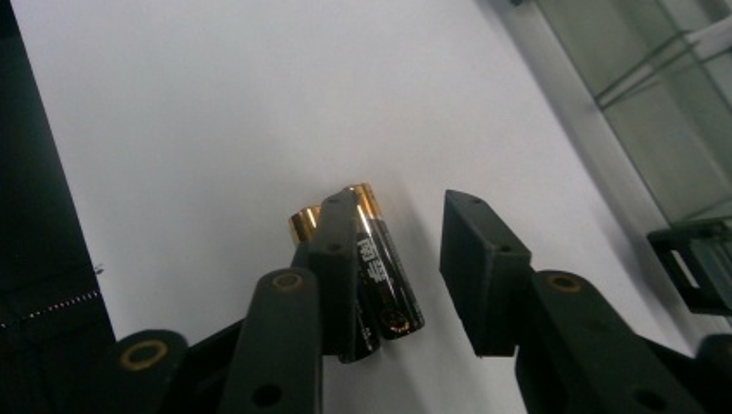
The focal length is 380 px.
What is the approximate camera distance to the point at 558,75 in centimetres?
13.5

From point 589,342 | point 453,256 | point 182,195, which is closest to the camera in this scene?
point 589,342

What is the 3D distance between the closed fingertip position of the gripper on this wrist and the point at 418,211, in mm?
22

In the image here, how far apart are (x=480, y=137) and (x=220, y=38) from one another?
106 mm

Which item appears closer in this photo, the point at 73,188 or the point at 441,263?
the point at 441,263

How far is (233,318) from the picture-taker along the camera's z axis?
0.423 ft

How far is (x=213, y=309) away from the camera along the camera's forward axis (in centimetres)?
13.0

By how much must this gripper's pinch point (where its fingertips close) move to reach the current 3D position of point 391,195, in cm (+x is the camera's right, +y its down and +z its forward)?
(0.0, -1.0, 2.0)

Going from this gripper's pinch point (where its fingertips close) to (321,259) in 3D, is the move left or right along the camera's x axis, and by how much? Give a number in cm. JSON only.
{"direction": "left", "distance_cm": 1.7}

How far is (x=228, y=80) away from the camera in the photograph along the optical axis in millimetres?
142

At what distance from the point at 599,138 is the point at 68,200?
19.4 cm

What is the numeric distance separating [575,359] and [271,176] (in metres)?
0.109

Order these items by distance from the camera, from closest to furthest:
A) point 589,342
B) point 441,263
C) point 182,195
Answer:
point 589,342 < point 441,263 < point 182,195

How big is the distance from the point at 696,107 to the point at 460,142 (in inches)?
2.51

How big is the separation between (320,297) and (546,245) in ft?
0.301

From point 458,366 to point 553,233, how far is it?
0.055 meters

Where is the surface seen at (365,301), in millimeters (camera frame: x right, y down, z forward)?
(0, 28, 113)

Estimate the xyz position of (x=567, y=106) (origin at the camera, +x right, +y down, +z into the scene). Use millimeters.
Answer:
(72, -36, 134)

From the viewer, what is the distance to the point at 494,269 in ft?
0.238

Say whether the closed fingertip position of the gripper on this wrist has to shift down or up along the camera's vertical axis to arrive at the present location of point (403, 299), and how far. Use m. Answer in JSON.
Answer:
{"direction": "down", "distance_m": 0.022}

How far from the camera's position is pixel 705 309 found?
11.0cm

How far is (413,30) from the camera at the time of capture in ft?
0.462

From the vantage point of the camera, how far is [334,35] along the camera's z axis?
142 millimetres

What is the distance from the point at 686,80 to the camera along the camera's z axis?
0.094 meters

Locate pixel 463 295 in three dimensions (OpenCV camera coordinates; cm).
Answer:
(2.3, 2.1, 8.6)

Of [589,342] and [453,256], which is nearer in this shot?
[589,342]
